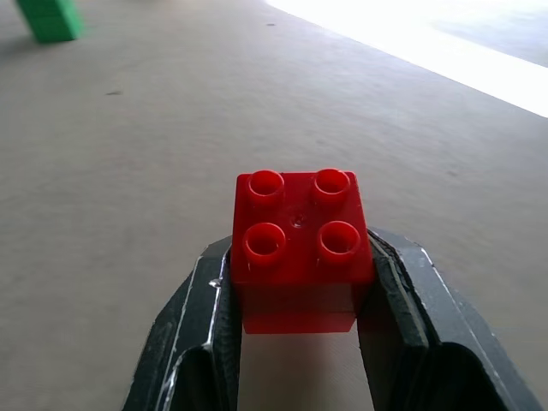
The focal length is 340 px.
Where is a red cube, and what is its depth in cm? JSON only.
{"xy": [299, 250], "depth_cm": 7.5}
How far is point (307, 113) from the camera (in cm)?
18.5
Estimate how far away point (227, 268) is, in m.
0.07
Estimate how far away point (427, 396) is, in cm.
6.0
